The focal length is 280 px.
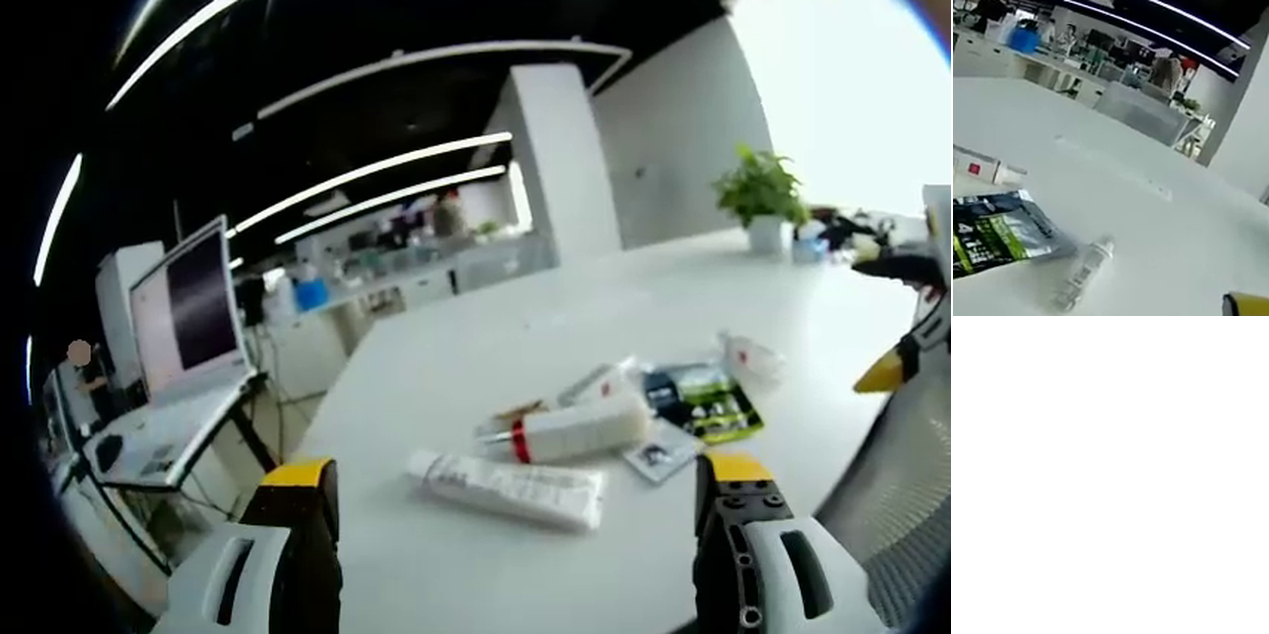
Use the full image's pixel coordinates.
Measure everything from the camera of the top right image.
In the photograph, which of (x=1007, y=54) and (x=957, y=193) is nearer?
(x=957, y=193)

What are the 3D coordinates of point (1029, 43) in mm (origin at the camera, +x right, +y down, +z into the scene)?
(-818, -1234, 2743)

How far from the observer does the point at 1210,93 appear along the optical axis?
4.972m

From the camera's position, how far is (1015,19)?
2746mm

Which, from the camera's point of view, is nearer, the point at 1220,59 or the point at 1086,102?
the point at 1086,102

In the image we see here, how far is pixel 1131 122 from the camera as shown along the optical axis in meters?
1.326

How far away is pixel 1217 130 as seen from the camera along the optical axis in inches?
110.41

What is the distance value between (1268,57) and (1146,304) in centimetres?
271.8

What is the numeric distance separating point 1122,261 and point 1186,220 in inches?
10.18

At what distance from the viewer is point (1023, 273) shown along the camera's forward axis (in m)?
0.242

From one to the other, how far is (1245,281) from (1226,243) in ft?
0.394

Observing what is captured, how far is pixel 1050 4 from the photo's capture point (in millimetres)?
5002

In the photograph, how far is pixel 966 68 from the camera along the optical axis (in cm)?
267.0

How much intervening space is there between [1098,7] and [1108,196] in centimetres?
543.4

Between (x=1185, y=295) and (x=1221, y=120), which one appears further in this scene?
(x=1221, y=120)

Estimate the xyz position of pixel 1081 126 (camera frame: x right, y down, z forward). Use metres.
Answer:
(-0.089, -0.094, 0.839)

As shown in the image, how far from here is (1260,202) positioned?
1113mm
